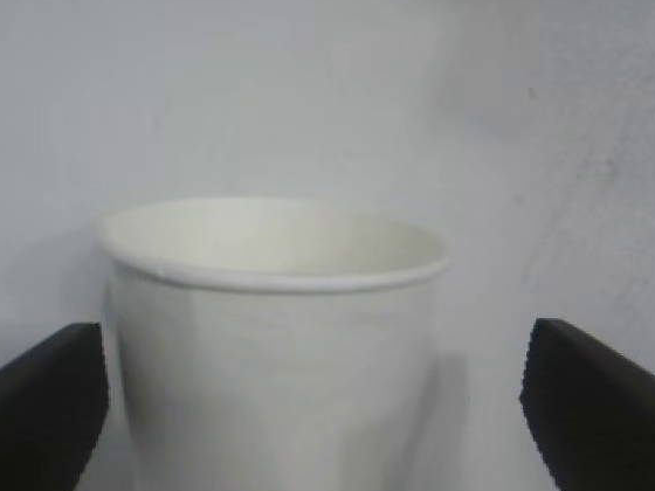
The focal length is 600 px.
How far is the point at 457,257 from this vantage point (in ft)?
0.478

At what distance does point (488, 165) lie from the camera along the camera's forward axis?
0.144 metres

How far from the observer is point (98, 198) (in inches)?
5.89

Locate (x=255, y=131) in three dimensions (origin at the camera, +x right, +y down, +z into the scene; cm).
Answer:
(-1.7, -2.8, 14.6)

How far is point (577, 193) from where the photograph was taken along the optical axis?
0.468ft

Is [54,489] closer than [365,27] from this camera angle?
Yes

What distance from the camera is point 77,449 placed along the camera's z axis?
0.112 m

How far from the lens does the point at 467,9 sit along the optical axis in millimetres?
139

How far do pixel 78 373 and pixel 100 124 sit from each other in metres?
0.066

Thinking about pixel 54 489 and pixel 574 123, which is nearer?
pixel 54 489

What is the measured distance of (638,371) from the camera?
99 mm

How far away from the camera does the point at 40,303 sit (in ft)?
0.504

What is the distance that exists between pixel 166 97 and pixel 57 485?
87 millimetres

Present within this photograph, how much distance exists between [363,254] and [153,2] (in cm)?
7.9

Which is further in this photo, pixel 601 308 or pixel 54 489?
pixel 601 308

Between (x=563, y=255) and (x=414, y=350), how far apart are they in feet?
0.137

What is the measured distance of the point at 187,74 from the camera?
0.145m

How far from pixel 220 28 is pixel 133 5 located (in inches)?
0.85

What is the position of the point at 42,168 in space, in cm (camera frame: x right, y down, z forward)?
(-7.1, -1.9, 14.9)

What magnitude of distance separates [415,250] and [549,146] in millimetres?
39

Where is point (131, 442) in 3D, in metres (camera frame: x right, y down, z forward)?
(-0.047, 0.047, 0.148)
